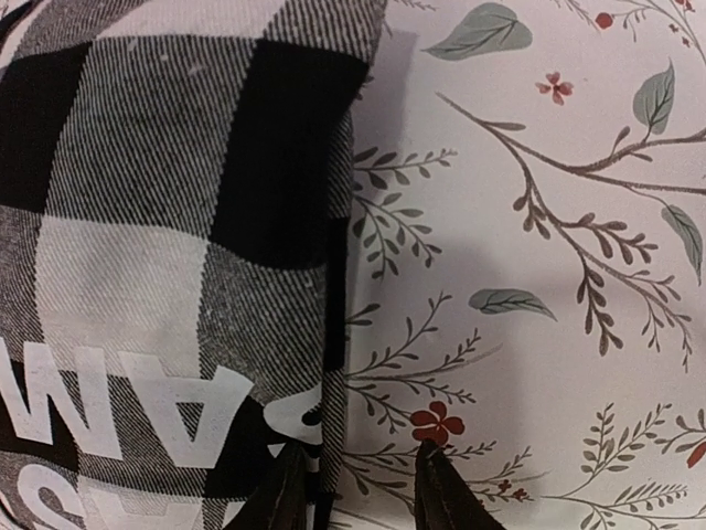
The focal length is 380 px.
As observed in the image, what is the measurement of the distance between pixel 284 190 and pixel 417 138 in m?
0.05

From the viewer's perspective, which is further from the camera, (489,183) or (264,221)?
(489,183)

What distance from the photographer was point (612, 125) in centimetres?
8.8

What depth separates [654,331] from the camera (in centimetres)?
8.6

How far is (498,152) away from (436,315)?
1.83 inches

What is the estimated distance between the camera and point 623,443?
0.09 meters

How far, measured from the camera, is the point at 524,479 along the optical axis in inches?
3.61

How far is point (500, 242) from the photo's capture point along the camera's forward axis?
93 millimetres

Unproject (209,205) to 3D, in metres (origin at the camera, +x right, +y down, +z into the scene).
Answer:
(-0.027, -0.010, 0.065)

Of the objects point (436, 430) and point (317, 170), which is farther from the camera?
point (436, 430)

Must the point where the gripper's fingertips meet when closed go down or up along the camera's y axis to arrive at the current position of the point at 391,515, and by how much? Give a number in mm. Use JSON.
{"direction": "down", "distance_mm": 25}

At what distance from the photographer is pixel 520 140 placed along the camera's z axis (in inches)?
3.64

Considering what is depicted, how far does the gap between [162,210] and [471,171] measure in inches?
2.95

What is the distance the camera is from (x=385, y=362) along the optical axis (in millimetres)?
98

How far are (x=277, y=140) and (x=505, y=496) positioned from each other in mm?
113

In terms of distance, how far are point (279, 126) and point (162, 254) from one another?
0.107 ft

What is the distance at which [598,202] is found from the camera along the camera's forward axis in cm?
8.9

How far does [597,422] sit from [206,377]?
0.352ft

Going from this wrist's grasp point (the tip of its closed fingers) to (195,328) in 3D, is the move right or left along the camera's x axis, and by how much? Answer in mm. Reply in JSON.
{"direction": "left", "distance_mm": 34}

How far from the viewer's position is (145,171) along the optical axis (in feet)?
0.20

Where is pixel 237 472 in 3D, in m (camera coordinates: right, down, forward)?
(-0.030, 0.053, 0.083)

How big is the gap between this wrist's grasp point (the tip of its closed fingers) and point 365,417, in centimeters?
1.1

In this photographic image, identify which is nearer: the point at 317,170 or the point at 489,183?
the point at 317,170

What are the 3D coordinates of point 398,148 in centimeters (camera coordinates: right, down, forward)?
(1.2, -3.1, 9.7)

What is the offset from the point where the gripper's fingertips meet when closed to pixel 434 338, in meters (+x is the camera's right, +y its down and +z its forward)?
(0.019, -0.033, 0.003)
